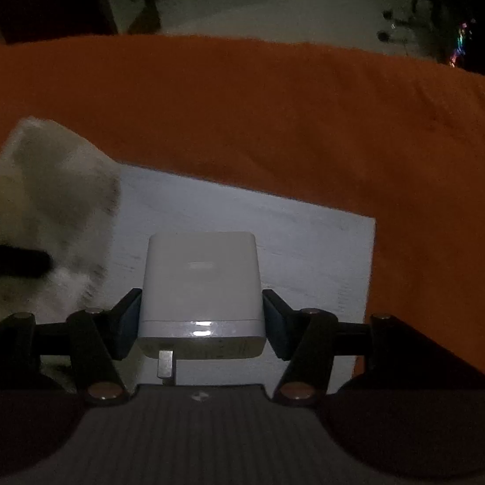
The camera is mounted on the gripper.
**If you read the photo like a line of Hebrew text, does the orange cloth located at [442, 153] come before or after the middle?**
before

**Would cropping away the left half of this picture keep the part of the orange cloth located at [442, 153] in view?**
yes

